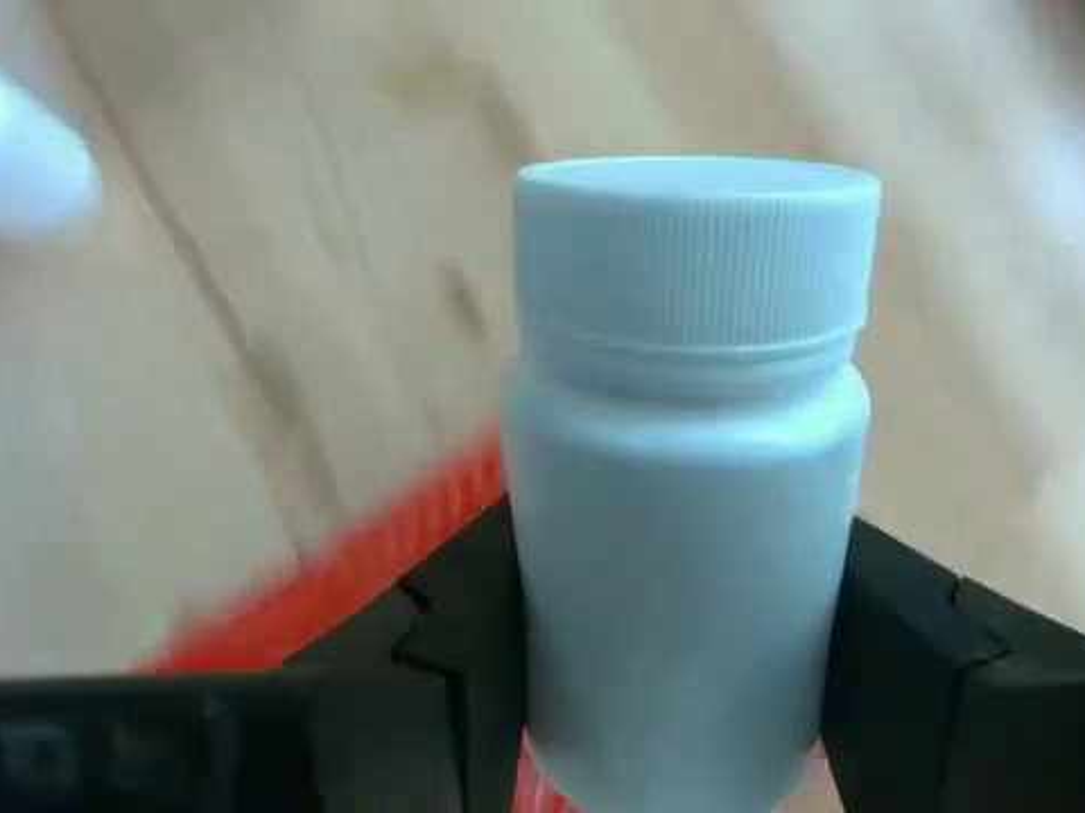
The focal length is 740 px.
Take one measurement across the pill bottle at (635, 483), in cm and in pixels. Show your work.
Physical size ≈ 3.5 cm
Edge pixels: (510, 478), (857, 493)
Size in pixels = sqrt((857 - 510)^2 + (493 - 478)^2) = 347 px
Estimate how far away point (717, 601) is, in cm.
6.9
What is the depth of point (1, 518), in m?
0.22
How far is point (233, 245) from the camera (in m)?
0.24
